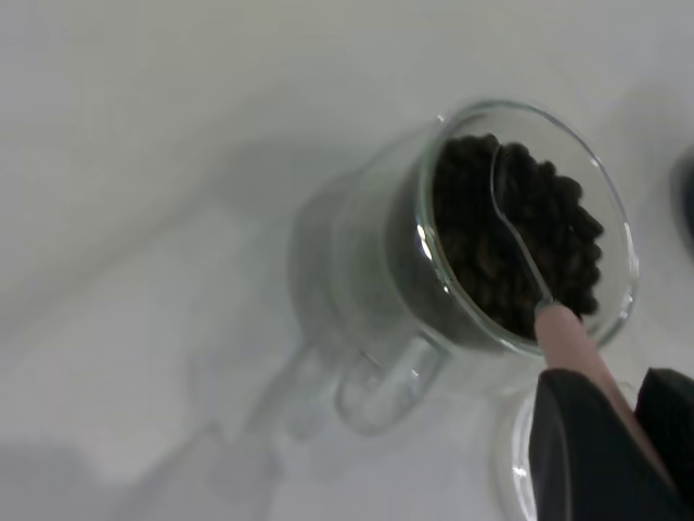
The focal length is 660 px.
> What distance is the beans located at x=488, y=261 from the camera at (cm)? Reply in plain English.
From the lens, the beans located at x=488, y=261 is about 21.7 cm away.
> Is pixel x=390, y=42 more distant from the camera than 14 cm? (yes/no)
yes
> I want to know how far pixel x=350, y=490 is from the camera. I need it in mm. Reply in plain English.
Measured from the camera, pixel x=350, y=490 is 253 mm away.
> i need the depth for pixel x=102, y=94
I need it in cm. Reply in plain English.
Relative to the camera, pixel x=102, y=94 sits at a depth of 25.5 cm.
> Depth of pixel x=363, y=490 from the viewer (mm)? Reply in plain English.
Pixel x=363, y=490 has a depth from the camera of 256 mm.
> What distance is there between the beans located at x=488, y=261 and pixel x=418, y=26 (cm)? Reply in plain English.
The straight-line distance between the beans located at x=488, y=261 and pixel x=418, y=26 is 17.4 cm.
